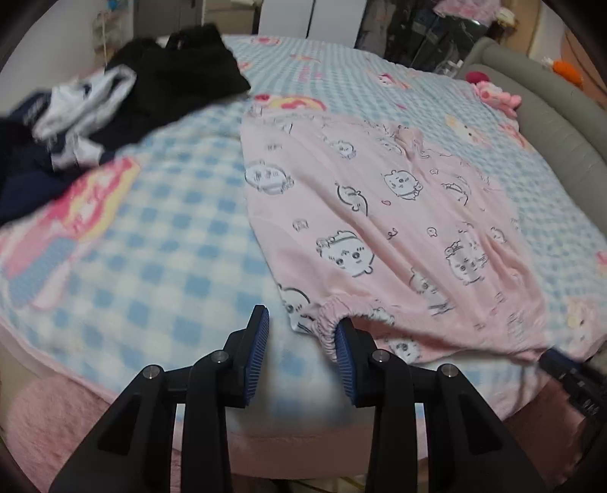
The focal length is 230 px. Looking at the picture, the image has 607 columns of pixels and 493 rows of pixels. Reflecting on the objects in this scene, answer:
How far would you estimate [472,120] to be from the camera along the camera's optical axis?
0.468 meters

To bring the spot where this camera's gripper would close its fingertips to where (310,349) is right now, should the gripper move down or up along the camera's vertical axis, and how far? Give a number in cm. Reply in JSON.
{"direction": "down", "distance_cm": 2.2}

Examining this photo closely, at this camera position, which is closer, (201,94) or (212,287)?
(212,287)

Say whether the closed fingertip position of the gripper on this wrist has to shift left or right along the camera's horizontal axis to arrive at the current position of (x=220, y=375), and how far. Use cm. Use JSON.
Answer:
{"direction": "left", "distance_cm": 2.6}

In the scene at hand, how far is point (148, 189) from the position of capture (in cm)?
17.0

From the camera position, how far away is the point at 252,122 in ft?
0.807

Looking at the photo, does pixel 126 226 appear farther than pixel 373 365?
Yes

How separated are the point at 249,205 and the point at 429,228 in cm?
15.9

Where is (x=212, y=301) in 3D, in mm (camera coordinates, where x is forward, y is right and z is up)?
(127, -50, -29)

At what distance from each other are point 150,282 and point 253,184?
11.6cm

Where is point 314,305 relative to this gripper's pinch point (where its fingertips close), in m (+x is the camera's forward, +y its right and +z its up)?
(0.001, 0.009, 0.004)

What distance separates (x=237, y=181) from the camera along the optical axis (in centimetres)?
19.2

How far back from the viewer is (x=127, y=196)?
6.30 inches

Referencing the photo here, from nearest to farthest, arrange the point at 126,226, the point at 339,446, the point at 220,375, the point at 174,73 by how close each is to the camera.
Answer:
the point at 220,375 < the point at 339,446 < the point at 126,226 < the point at 174,73

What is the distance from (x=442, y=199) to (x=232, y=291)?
9.41 inches

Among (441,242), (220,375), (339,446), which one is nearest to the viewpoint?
(220,375)

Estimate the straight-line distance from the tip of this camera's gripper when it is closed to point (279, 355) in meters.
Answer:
0.027

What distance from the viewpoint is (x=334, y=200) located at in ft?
0.607

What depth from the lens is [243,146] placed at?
21.6 cm

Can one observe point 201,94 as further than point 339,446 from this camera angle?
Yes

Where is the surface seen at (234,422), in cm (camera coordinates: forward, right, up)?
(9.5, -3.4, -9.0)

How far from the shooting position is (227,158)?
0.685 feet

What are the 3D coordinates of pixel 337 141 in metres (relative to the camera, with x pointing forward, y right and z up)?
(0.251, 0.046, 0.130)

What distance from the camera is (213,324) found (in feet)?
0.393

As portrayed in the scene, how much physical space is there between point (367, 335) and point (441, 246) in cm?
13.3

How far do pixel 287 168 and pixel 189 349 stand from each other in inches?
6.58

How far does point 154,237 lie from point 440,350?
0.214 metres
